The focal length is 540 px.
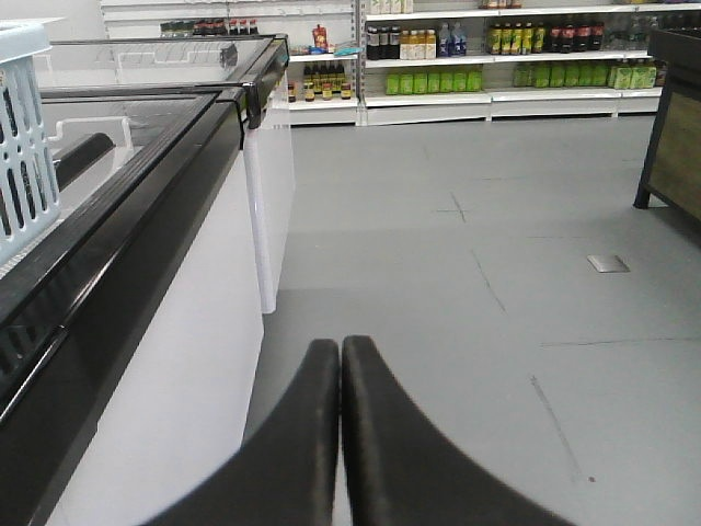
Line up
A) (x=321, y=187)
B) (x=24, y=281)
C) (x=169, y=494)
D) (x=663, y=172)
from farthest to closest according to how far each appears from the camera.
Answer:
(x=321, y=187) → (x=663, y=172) → (x=169, y=494) → (x=24, y=281)

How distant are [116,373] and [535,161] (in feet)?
10.03

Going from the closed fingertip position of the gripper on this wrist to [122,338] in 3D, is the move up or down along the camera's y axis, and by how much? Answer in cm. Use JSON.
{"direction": "down", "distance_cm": 4.2}

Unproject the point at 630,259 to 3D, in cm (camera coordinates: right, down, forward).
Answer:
(110.3, 7.4, 206.5)

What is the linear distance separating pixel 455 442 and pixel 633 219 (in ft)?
5.17

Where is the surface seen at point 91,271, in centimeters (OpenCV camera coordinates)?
(-17.1, 2.2, 37.8)

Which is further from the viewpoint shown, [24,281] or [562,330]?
[562,330]

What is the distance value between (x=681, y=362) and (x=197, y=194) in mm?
1503

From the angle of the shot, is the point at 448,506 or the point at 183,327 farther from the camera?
the point at 183,327

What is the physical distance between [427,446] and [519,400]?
1.48m

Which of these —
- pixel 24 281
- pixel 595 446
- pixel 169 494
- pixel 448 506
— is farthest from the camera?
pixel 595 446

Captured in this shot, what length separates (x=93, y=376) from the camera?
35.2 centimetres

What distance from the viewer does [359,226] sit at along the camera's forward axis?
2411mm

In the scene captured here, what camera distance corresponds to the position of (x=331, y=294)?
1.91m

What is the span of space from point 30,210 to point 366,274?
164.8cm

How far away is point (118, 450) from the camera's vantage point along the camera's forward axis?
428mm

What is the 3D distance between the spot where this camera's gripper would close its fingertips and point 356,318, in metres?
1.67

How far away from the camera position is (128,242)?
424mm

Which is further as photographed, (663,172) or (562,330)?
(663,172)

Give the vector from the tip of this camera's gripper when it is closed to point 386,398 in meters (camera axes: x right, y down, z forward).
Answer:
(0.008, -0.004, -0.031)

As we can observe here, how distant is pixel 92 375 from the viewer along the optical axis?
1.149ft

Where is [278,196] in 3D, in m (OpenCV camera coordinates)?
(-0.153, -0.110, 1.393)

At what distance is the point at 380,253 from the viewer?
2.17 metres

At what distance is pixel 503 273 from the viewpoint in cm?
200.3

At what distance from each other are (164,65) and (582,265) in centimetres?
159.2

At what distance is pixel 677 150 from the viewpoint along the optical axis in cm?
217.9

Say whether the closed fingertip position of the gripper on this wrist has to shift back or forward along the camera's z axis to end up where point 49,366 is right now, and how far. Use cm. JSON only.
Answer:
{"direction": "forward", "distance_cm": 18.3}
